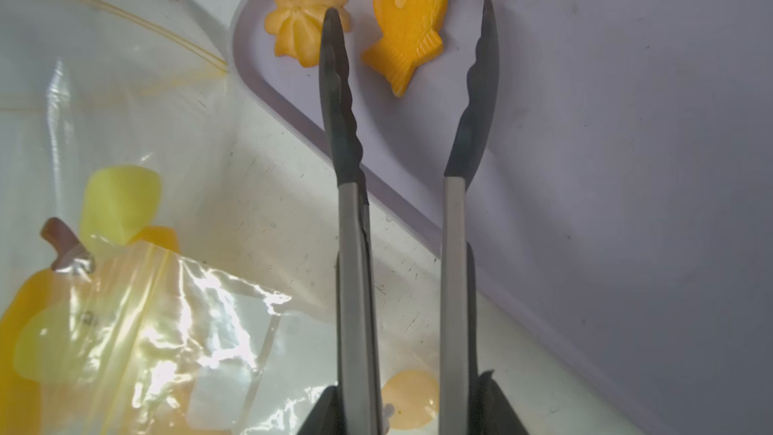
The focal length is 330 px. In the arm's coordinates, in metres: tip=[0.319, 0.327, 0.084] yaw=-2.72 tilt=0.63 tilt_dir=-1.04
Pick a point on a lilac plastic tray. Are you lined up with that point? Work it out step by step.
Lilac plastic tray: at (655, 202)
Going straight down, the gripper lands at: (380, 398)
Error right in the picture ≈ 0.120 m
Error up in the picture ≈ 0.062 m
Picture right, in the arm's axes = (cos(yaw), sin(yaw)) = (cos(-2.72), sin(-2.72)) = (-0.912, -0.409)
Picture up, in the arm's axes = (-sin(yaw), cos(yaw)) = (0.409, -0.912)
Move = error right × picture right + error up × picture up = 0.120 × (-0.912, -0.409) + 0.062 × (0.409, -0.912) = (-0.084, -0.106) m
Goal = tip + move = (0.319, 0.327) + (-0.084, -0.106) = (0.235, 0.221) m
Distance to move = √((-0.084)² + (-0.106)²) = 0.135 m
Lined up (within 0.02 m)? 0.135 ≥ 0.02, so no
